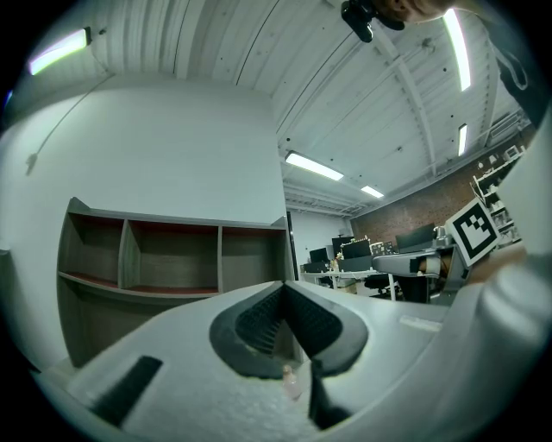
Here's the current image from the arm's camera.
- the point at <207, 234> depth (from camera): 18 inches
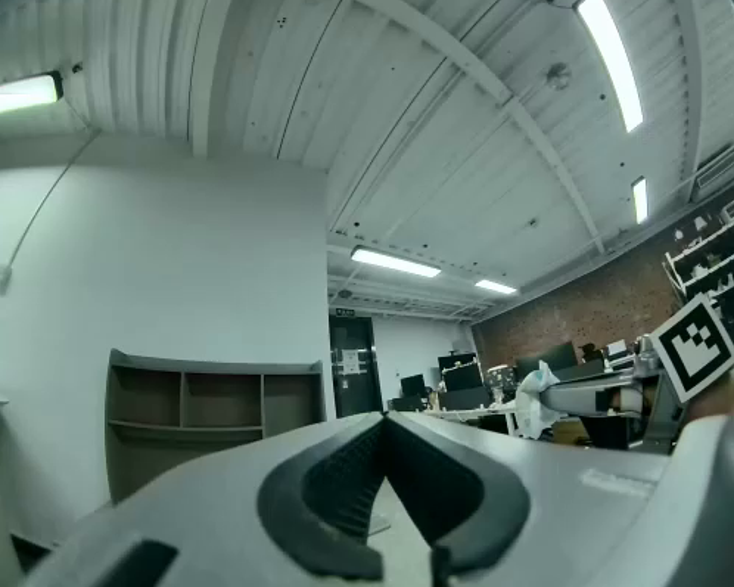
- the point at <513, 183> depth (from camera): 77 inches
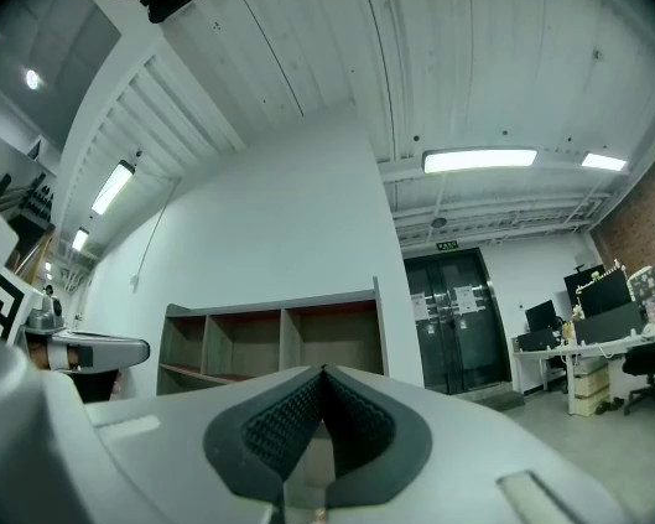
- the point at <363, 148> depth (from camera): 35 inches
